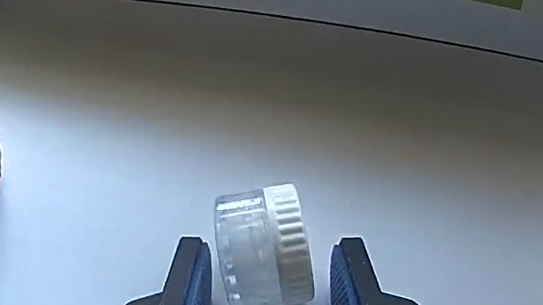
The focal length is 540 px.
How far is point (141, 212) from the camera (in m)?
0.141
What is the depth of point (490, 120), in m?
0.149
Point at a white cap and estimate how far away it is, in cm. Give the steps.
Pixel: (281, 197)
Opposite edges: (279, 185), (301, 299)
Span in pixels = sqrt((301 - 279)^2 + (299 - 185)^2) = 116 px
Real span ≈ 2.5 cm
Distance from the camera = focal length * real span / span in pixels = 540 * 2.5 / 116 = 11.6 cm
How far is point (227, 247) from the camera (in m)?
0.109
